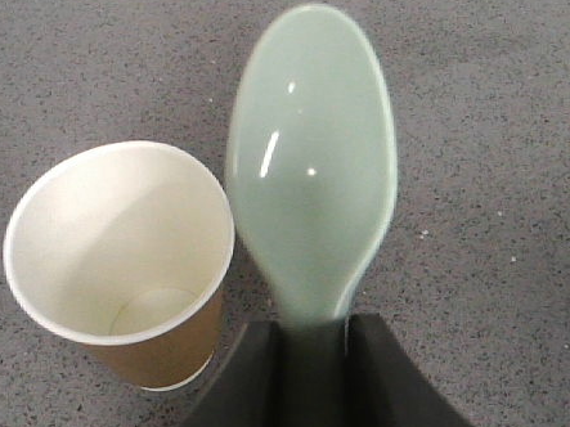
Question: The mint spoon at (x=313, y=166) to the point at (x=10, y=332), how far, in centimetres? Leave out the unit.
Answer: 29.4

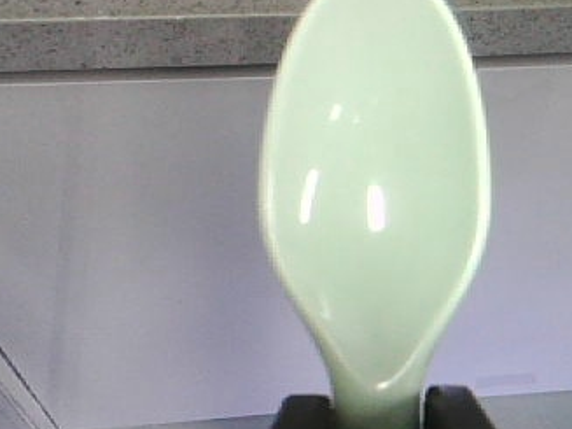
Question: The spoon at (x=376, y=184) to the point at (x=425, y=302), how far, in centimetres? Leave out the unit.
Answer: 1.8

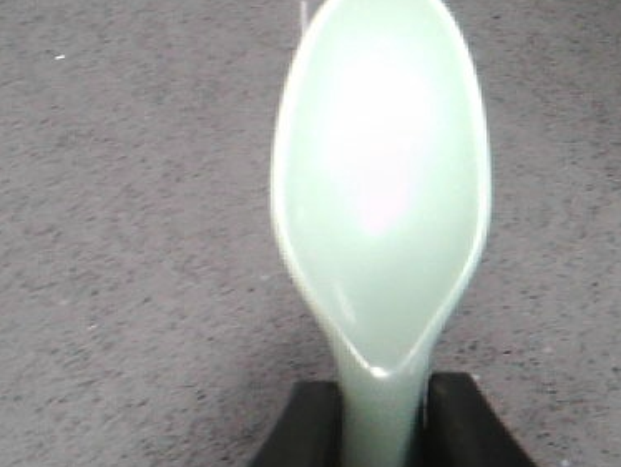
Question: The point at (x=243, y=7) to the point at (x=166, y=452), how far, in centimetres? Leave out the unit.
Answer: 27.0

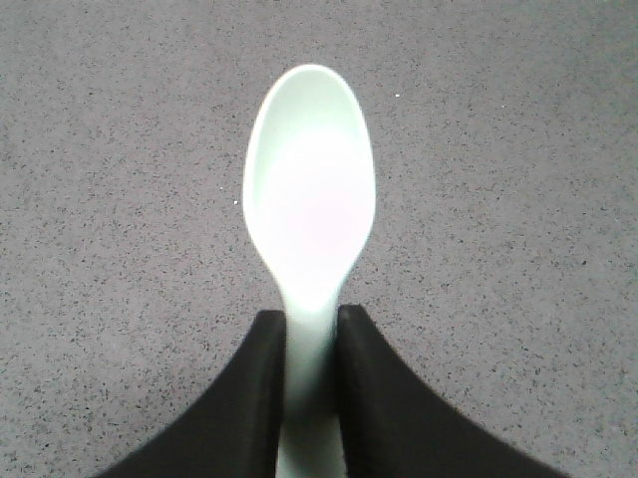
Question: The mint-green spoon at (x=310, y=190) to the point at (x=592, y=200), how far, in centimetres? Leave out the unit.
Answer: 42.9

